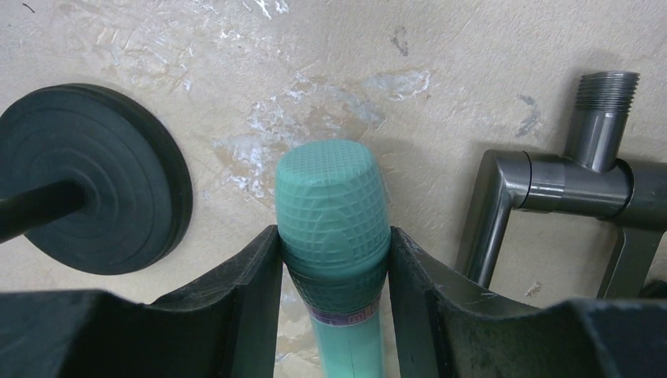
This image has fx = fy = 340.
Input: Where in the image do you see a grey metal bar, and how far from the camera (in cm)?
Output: (x=550, y=189), 14.6 cm
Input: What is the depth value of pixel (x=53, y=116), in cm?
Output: 17.2
